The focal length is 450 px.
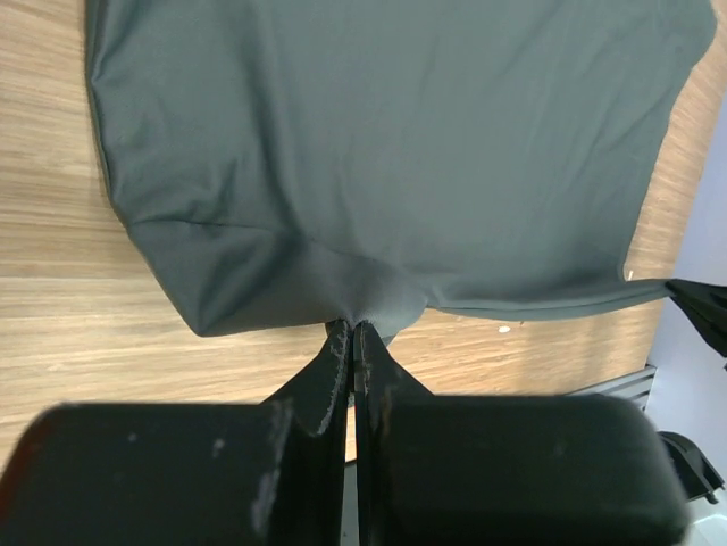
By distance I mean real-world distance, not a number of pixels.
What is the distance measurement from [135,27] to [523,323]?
1.284ft

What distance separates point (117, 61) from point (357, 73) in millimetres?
126

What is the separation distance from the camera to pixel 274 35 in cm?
22.1

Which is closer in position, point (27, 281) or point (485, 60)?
point (27, 281)

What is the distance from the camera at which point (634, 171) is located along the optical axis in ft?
1.690

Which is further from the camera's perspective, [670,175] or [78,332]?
[670,175]

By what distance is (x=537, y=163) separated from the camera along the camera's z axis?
392 millimetres

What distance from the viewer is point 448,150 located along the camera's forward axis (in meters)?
0.319

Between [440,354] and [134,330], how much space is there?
0.237 m

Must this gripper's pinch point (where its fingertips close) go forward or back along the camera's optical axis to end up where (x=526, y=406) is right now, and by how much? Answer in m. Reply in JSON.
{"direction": "back", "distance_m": 0.115}

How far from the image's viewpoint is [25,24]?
16.6 cm

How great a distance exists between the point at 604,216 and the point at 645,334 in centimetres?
29.1

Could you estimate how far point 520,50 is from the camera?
0.342 metres

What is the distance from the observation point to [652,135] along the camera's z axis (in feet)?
1.713

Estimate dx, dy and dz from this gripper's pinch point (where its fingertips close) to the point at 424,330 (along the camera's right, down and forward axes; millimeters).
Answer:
(50, 25, 203)

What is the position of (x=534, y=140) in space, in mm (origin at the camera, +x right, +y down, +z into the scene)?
(145, -115, 380)

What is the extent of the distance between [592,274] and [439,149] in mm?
283

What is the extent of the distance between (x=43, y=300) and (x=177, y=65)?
11.9 cm

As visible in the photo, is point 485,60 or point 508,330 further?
point 508,330

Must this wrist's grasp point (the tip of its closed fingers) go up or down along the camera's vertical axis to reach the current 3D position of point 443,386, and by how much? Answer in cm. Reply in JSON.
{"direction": "down", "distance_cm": 7.7}

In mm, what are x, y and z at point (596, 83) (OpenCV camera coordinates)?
(221, -183, 421)

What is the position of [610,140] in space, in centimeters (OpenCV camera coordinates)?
(25.8, -14.1, 46.3)

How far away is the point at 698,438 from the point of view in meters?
0.701

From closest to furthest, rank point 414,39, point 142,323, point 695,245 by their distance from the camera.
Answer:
point 142,323 → point 414,39 → point 695,245

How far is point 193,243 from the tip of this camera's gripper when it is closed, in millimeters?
114

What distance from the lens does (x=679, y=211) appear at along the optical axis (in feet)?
2.118

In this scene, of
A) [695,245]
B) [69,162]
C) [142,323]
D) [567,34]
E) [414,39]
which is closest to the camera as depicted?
[69,162]
